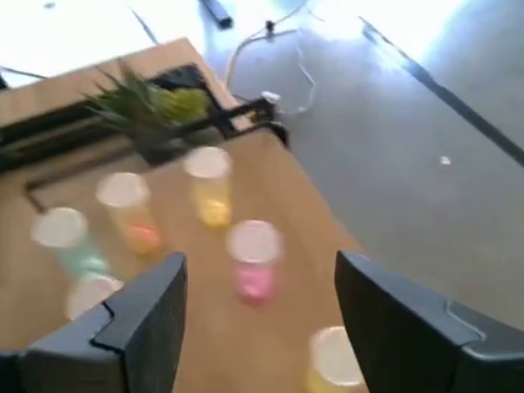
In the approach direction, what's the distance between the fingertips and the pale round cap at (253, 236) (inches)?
3.9 in
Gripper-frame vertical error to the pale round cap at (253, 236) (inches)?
1.6 in down
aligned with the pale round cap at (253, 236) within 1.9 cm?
no
